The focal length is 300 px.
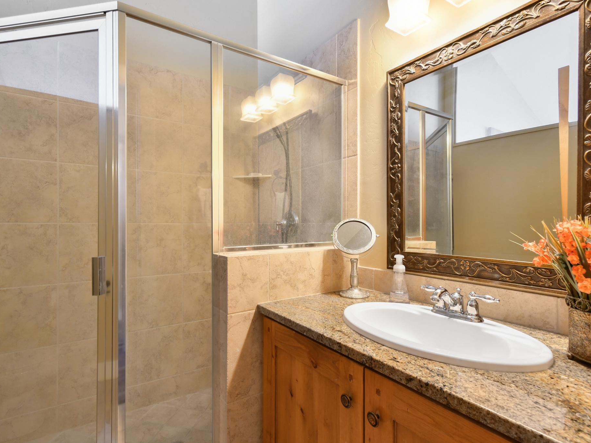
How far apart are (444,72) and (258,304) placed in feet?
3.82

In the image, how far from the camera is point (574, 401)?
1.79ft

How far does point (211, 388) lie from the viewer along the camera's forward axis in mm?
1187

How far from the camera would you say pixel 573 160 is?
873 millimetres

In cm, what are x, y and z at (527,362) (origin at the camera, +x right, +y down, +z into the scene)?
(49, 30, 65)

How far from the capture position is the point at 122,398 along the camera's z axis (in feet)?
3.30

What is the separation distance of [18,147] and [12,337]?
637 millimetres

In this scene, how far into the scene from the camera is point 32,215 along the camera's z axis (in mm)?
956

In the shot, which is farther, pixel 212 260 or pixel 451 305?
pixel 212 260

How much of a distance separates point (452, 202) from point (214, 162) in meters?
0.94

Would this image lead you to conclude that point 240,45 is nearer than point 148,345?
No

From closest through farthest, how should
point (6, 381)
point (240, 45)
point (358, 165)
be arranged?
point (6, 381) < point (240, 45) < point (358, 165)

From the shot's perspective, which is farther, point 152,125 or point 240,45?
point 240,45

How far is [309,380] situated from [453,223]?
0.77m

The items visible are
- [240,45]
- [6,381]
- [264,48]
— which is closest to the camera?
[6,381]

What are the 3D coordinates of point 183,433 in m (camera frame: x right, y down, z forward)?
(-0.43, 0.82, 1.13)

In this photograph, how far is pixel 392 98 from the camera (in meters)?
1.36

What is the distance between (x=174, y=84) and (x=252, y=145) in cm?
38

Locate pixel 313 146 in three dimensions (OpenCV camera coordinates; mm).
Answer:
(85, -377, 1486)

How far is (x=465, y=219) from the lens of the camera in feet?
3.62

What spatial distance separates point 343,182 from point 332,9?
992 mm

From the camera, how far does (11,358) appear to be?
3.11 ft

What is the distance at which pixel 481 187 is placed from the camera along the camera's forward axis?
1.06 metres
